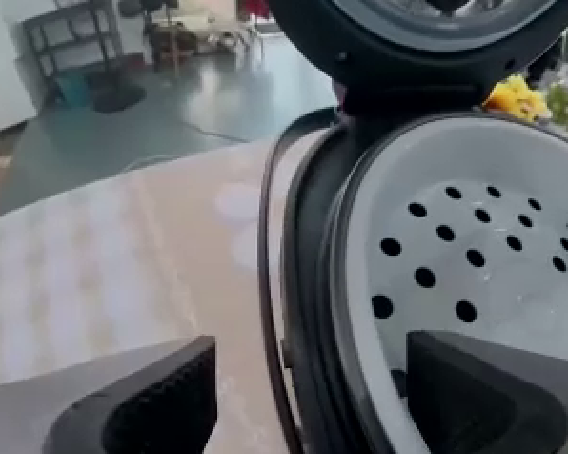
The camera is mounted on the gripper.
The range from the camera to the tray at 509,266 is 0.140 m.
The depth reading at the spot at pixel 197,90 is 2.015 m.
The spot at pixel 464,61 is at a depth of 0.144 m.
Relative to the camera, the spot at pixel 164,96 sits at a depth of 1.978 m.
